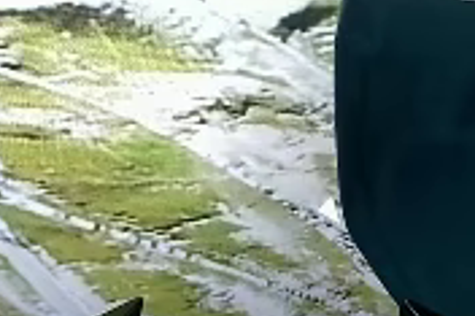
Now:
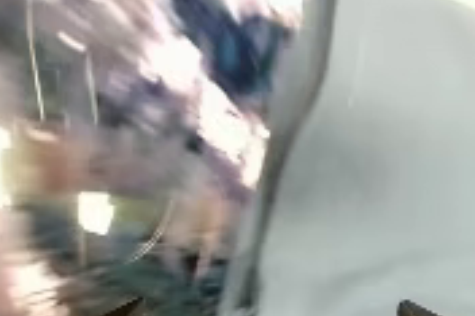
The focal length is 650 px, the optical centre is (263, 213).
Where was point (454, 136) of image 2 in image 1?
out of view
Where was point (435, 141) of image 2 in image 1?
out of view
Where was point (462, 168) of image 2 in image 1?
out of view
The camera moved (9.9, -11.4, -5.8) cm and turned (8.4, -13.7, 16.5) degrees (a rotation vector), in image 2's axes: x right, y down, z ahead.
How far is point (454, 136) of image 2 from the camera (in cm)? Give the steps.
In image 1: out of view, so can't triangulate
Depth by eye ≈ 27.5 cm
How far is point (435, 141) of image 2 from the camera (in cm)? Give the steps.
In image 1: out of view, so can't triangulate
Depth by eye ≈ 27.3 cm
